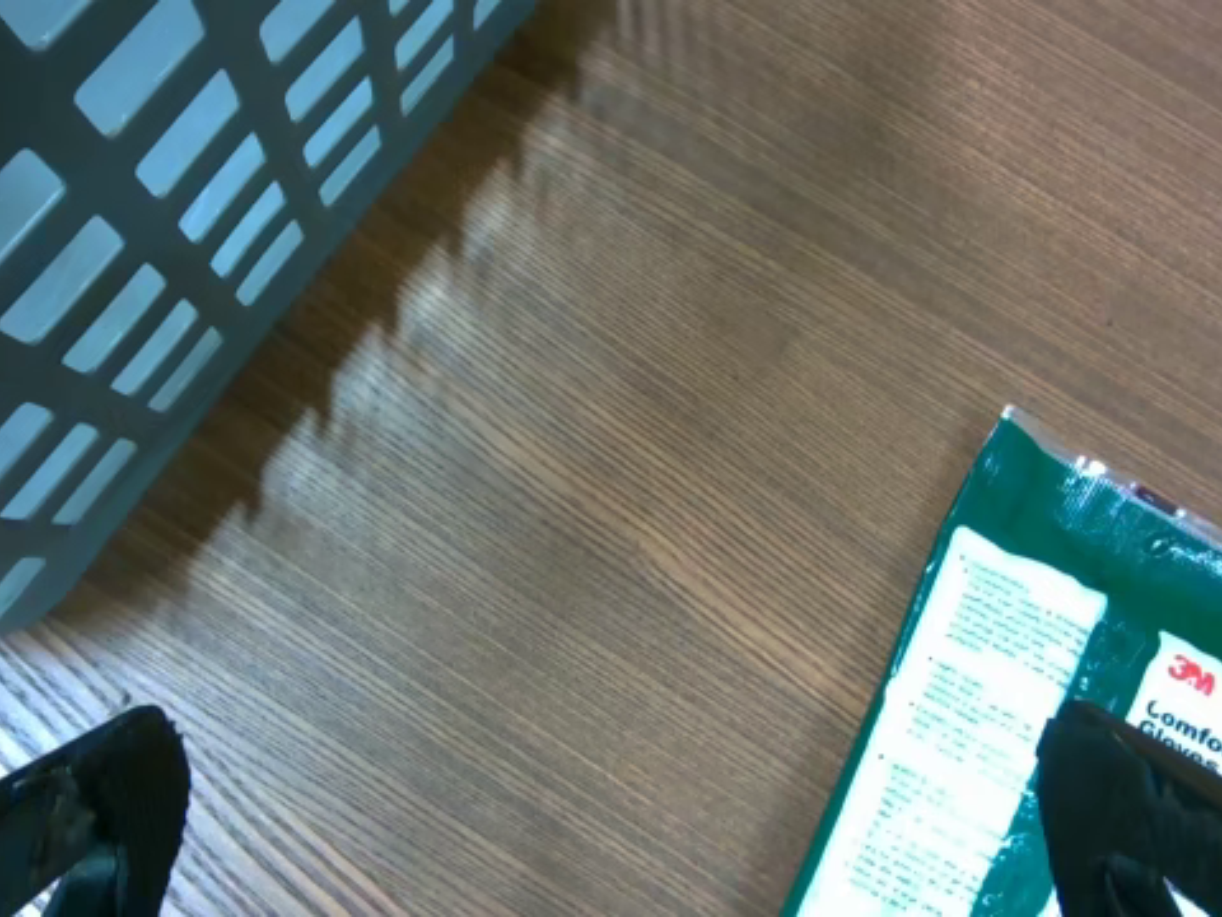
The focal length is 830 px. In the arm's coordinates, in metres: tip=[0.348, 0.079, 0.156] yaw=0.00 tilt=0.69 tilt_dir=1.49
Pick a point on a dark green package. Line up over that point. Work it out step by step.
Dark green package: pixel (1093, 599)
Spot straight below the gripper: (578, 689)
Offset right in the picture: about 0.166 m
Offset up in the picture: about 0.030 m
Picture right, in the arm's axes = (cos(yaw), sin(yaw)) = (cos(0.00), sin(0.00)) = (1.000, 0.000)
Picture up, in the arm's axes = (-sin(yaw), cos(yaw)) = (0.000, 1.000)
Move = offset right * picture right + offset up * picture up = 0.166 * (1.000, 0.000) + 0.030 * (0.000, 1.000) = (0.166, 0.030) m
Target = tip + move = (0.348, 0.079) + (0.166, 0.030) = (0.514, 0.109) m
Distance to move = sqrt(0.166^2 + 0.030^2) = 0.169 m
Lined up already (within 0.02 m)? 0.169 >= 0.02, so no
